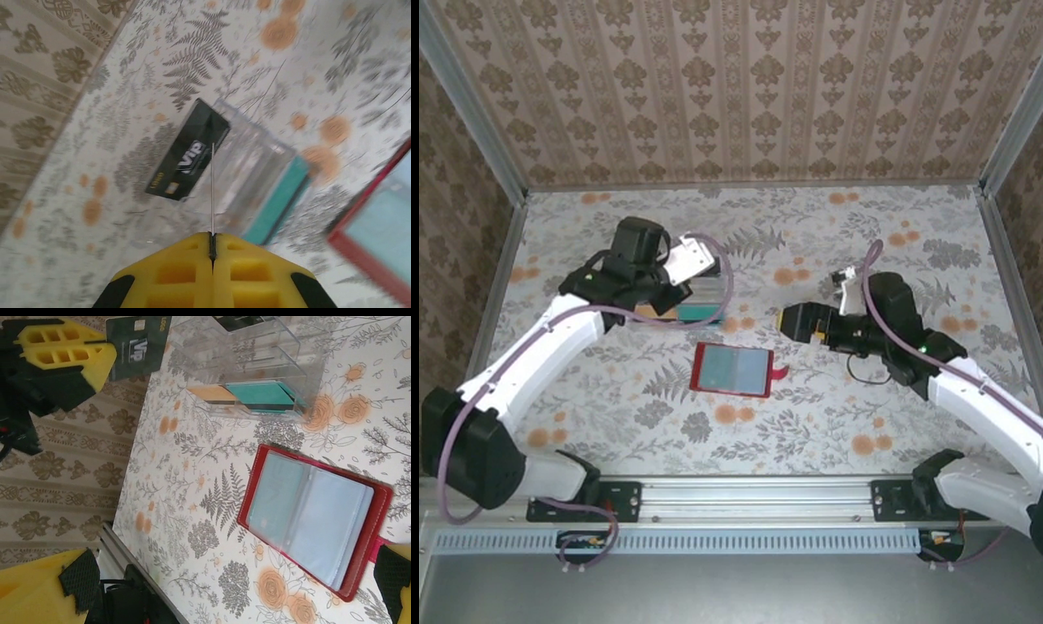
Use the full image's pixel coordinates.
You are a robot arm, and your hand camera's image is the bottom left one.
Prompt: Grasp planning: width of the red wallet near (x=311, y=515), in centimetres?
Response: 10.1 centimetres

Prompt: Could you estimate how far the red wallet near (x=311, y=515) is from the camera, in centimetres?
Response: 27.2 centimetres

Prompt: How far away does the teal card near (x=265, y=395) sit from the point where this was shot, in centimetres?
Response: 31.6 centimetres

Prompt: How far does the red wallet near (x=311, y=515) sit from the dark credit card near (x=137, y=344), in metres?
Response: 0.221 metres

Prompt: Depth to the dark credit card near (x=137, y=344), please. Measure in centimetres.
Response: 24.1 centimetres

